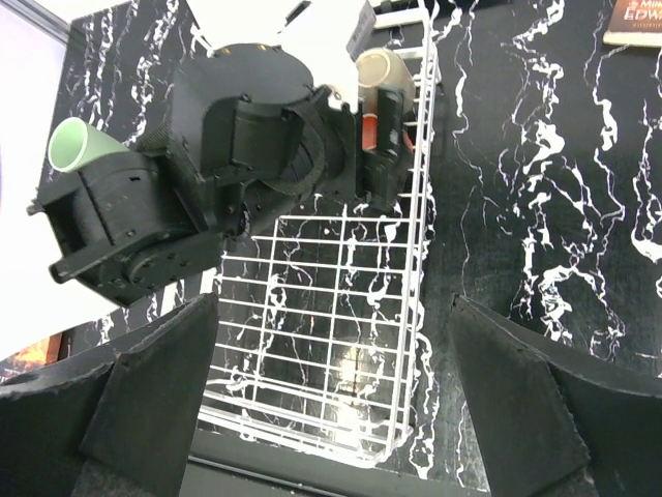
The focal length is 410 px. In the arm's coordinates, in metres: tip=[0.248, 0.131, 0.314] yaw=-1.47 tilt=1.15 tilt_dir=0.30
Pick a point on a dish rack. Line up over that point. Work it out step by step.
Dish rack: pixel (318, 326)
Spot straight below the gripper: (453, 334)
Error right in the image ≈ -0.155 m
Error up in the image ≈ 0.013 m
Image right, in the arm's axes = (cos(yaw), sin(yaw)) = (cos(-1.47), sin(-1.47)) = (0.101, -0.995)
Image up, in the arm's axes = (-sin(yaw), cos(yaw)) = (0.995, 0.101)
Move = error right × image right + error up × image up = -0.155 × (0.101, -0.995) + 0.013 × (0.995, 0.101) = (-0.003, 0.156) m
Target = tip + move = (0.248, 0.131) + (-0.003, 0.156) = (0.245, 0.287) m
Distance to move = √((-0.003)² + 0.156²) = 0.156 m
Lined up already (within 0.02 m)? 0.156 ≥ 0.02, so no
